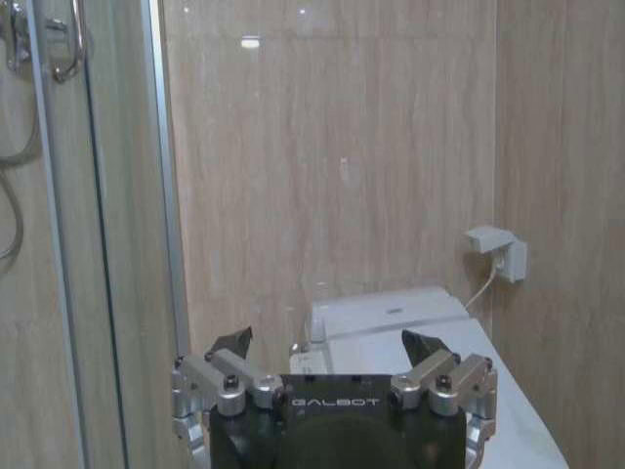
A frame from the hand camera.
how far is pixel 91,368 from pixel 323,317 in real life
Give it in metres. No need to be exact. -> 0.52
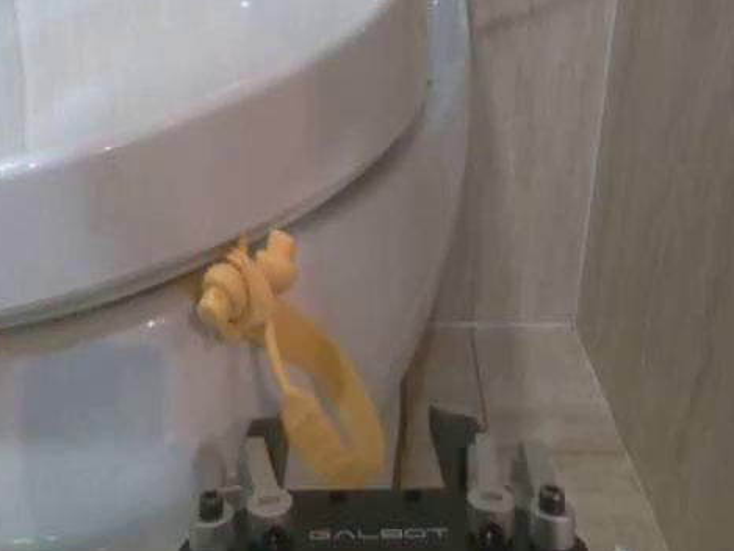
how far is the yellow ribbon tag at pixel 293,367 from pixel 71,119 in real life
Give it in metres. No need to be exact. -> 0.11
